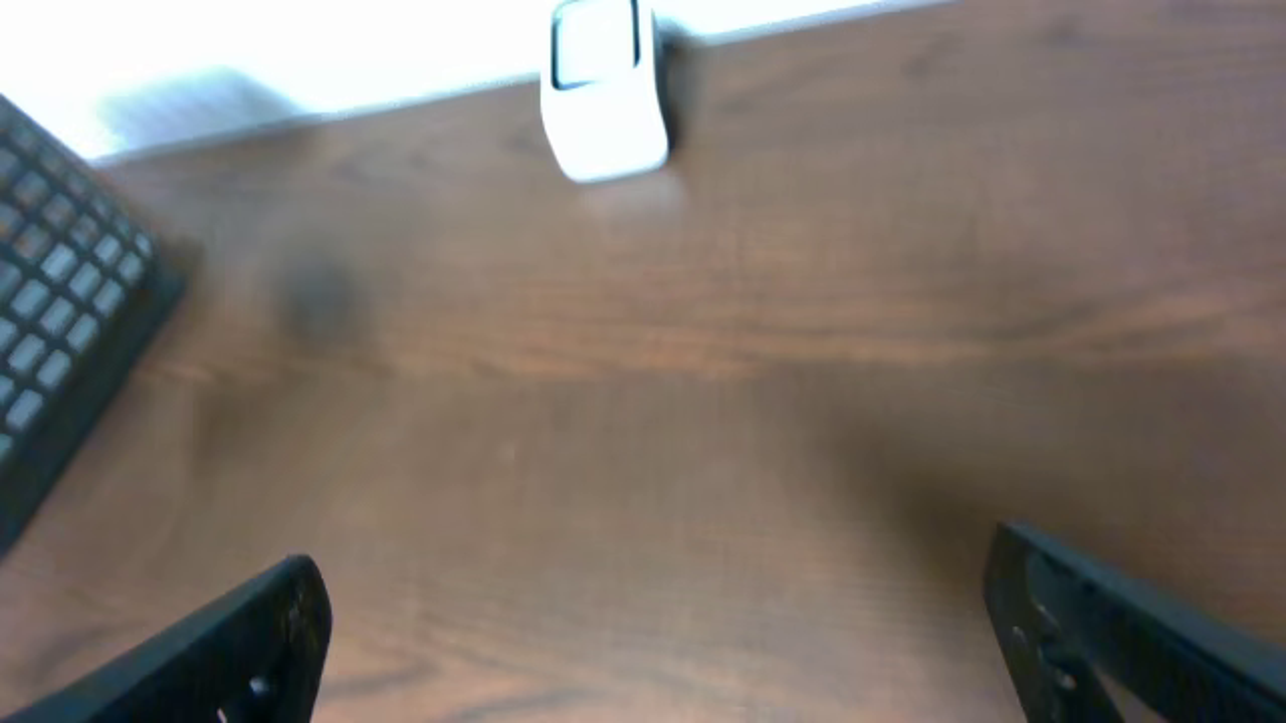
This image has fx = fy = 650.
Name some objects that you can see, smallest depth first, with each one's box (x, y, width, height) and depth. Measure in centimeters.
1. white plastic device: [541, 0, 128, 183], 46.7 cm
2. black basket: [0, 96, 183, 458], 53.1 cm

